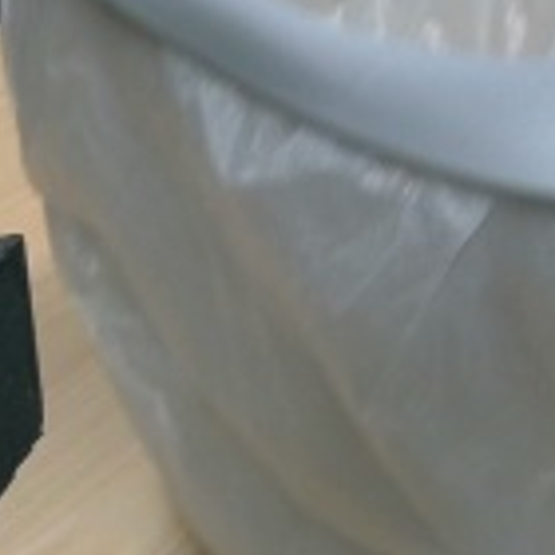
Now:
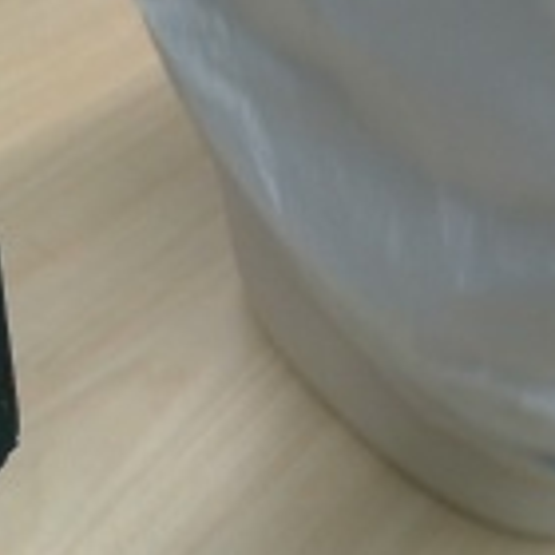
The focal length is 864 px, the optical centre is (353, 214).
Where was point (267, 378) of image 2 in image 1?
out of view
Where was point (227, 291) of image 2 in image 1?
[148, 467]
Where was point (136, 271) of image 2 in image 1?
[64, 446]
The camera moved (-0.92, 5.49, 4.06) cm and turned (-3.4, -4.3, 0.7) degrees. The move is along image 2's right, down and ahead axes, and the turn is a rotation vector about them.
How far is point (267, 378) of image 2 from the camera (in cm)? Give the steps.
Same point in image 1: out of view, so can't triangulate
Depth ≈ 29.8 cm
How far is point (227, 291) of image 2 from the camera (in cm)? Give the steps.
Same point in image 1: (148, 467)
Lens distortion: small
Without the rotation = (148, 467) rotated by (3.4, 4.3, -0.7) degrees = (221, 411)
Disparity in y = 411 - 291 = 120 px
Pixels from centre = 411 - 214 = 197 px
Depth = (focal length × move down - pixels from centre × move ahead) / disparity = (864 × 5.49 - 197 × 4.06) / 120 = (4743.36 - 799.82) / 120 = 3943.54 / 120 = 32.9 cm
